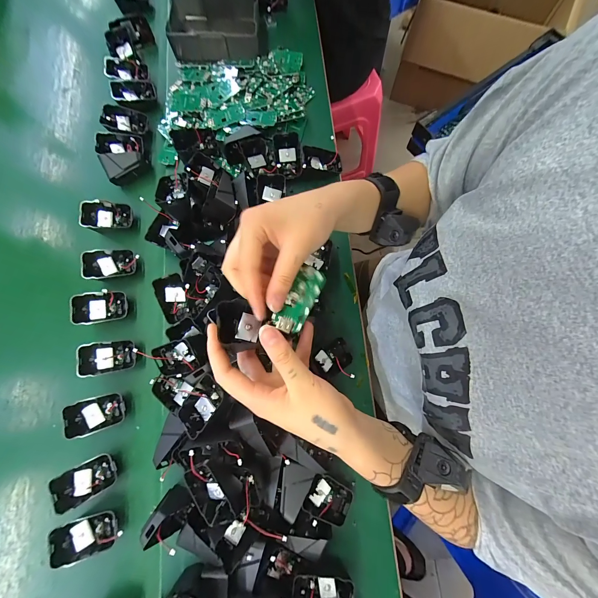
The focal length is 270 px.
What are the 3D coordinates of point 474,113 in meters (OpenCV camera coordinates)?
(0.169, -0.178, 0.262)

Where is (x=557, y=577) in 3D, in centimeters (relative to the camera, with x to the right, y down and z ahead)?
(18.4, 19.9, 19.5)

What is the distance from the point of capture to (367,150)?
100.3 centimetres

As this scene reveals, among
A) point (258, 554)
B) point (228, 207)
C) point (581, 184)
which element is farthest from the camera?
point (228, 207)

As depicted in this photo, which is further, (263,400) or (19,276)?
(19,276)

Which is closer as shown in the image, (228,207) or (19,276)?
(228,207)

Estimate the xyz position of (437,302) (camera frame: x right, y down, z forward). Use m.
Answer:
(0.124, 0.003, 0.245)

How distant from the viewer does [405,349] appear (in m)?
0.348

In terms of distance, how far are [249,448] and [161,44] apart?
29.89 inches

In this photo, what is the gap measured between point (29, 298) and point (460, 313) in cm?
71.6

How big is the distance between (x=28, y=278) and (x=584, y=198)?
30.05 inches

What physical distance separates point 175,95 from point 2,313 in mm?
507

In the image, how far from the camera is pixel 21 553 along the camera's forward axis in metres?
0.362

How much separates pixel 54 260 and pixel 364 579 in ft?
2.437

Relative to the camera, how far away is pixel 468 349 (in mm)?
220

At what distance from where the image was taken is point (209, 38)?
49.4 cm

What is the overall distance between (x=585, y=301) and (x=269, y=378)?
0.738ft

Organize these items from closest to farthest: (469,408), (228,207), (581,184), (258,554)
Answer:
(581,184)
(469,408)
(258,554)
(228,207)

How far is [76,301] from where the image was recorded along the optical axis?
393 millimetres

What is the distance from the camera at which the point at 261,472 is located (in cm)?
32.2

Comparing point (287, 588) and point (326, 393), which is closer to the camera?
point (326, 393)

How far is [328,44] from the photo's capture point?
68.5 centimetres

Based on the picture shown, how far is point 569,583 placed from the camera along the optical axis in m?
0.187
